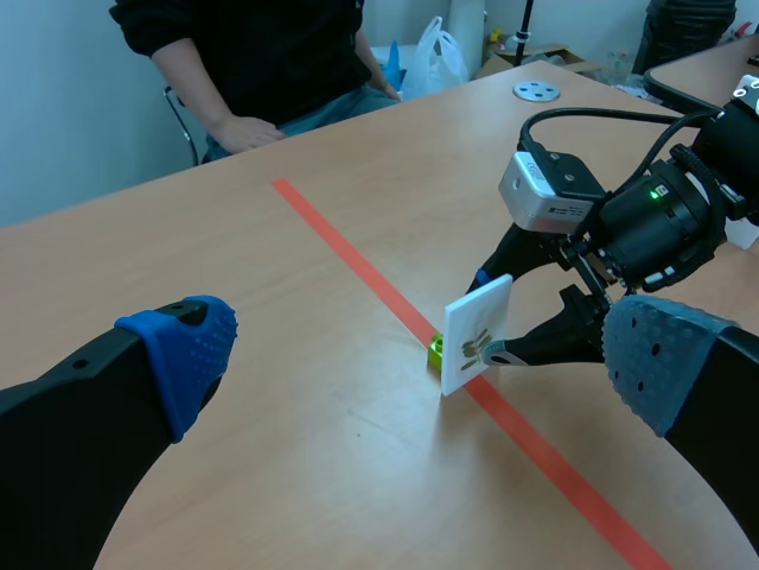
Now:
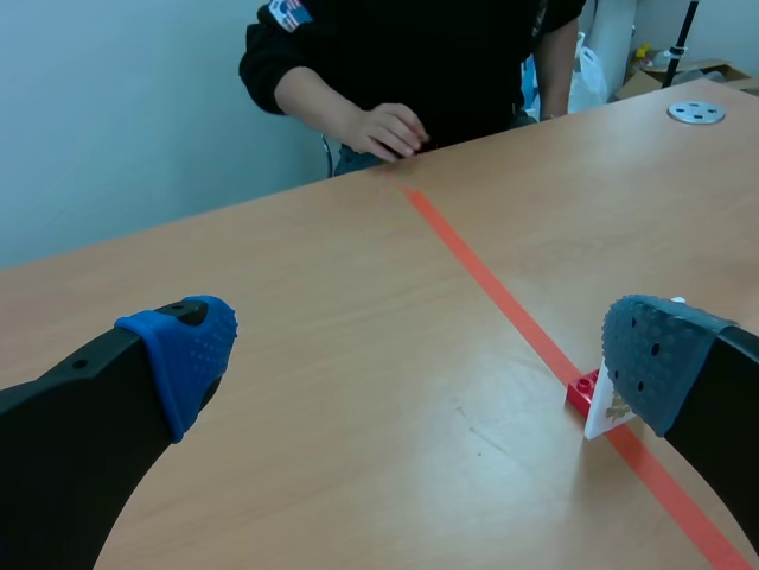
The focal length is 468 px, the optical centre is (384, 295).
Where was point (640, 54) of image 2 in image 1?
[494, 38]
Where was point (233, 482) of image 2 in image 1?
hidden
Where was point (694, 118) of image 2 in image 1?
[535, 96]
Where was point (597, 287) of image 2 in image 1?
[459, 259]
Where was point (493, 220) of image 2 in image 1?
[359, 201]
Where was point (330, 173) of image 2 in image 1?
[196, 161]
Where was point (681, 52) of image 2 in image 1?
[525, 37]
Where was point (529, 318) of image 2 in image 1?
[398, 295]
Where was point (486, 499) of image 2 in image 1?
[367, 477]
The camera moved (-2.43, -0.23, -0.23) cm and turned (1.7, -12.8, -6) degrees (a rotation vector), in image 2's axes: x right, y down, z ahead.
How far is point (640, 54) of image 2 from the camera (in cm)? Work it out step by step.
Same point in image 1: (494, 38)
Lens distortion: small
Corrected for the turn = (494, 38) rotated by (-1.7, 12.8, 6) degrees = (638, 53)
Parallax in x = 638 - 640 = -2 px, too small to triangulate
Depth by eye ≈ 264.8 cm
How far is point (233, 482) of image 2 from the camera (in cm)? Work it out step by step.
Same point in image 1: hidden, so can't triangulate
Depth by eye ≈ 35.2 cm
